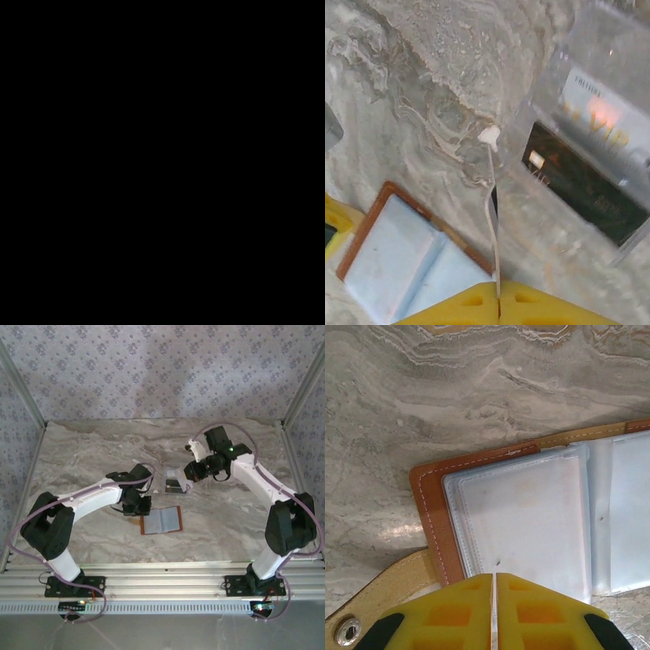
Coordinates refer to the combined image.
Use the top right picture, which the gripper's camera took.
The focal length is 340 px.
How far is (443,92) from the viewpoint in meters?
0.299

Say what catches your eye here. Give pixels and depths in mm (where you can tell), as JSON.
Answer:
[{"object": "pale credit card", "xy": [493, 205]}, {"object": "dark card", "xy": [582, 192], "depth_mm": 206}, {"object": "card holder", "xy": [404, 253], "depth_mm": 279}]

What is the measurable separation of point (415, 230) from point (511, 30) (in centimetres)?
18.1

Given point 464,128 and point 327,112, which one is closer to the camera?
point 327,112

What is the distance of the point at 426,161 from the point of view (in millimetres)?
296

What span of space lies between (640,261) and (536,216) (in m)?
0.075

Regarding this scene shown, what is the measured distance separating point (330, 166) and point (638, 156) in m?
0.289

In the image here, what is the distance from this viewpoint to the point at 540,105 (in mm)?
236

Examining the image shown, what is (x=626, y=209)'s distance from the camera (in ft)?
0.615

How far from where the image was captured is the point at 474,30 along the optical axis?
29.5 cm

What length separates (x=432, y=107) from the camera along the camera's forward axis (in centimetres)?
30.2

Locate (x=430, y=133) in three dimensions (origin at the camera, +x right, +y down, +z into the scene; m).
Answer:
(-0.050, -0.025, 0.299)

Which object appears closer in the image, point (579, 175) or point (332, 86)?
point (579, 175)

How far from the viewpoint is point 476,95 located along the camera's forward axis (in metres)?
0.284

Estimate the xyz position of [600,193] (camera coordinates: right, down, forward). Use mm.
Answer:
(66, 18, 197)

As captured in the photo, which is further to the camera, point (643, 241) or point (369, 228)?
point (369, 228)

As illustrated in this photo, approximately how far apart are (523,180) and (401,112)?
0.445 feet

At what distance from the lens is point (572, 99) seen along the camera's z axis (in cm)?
20.5
